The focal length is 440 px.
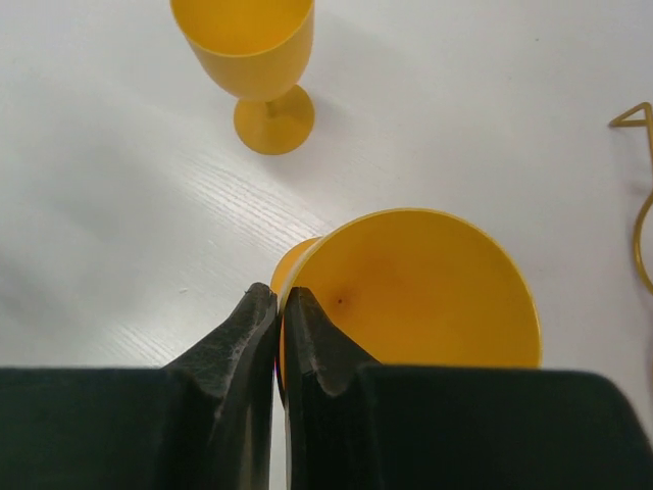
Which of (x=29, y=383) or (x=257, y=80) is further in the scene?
(x=257, y=80)

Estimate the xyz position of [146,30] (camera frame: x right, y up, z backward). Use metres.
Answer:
(-0.176, 0.210, -0.413)

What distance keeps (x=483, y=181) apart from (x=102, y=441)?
1.327ft

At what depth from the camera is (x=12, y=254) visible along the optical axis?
38.4 centimetres

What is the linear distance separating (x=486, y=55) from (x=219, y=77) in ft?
0.871

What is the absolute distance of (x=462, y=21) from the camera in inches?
16.41

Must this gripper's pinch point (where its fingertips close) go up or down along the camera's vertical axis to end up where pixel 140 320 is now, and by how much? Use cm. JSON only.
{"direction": "down", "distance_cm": 4.9}

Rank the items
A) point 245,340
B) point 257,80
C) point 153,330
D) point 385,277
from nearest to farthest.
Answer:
point 245,340
point 385,277
point 257,80
point 153,330

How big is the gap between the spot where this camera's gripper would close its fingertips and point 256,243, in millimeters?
245

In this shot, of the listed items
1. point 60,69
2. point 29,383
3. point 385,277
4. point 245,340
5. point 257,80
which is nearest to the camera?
point 29,383

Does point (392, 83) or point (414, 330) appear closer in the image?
point (414, 330)

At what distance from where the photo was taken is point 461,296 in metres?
0.169

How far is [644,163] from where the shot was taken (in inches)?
15.82

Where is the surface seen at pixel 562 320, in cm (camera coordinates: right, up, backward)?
(19.6, -6.3, -38.4)

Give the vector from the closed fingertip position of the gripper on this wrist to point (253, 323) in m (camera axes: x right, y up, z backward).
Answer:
(-0.002, -0.001, 0.042)

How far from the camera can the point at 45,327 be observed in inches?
14.81

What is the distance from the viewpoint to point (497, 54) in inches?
16.27

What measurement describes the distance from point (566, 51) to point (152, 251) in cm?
41.6

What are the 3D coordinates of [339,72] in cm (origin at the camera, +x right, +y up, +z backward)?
(1.1, 15.9, -40.9)

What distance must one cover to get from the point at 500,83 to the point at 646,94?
0.125 m

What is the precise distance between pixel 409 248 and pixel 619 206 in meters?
0.318

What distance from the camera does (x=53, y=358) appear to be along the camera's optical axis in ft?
1.223

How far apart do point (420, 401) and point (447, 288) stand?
0.144m

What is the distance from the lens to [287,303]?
0.127 metres

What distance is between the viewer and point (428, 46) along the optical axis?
41.3 cm

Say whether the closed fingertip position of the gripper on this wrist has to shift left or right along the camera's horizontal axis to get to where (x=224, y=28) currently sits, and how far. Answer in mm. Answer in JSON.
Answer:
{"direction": "left", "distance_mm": 50}

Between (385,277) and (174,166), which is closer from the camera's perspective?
(385,277)
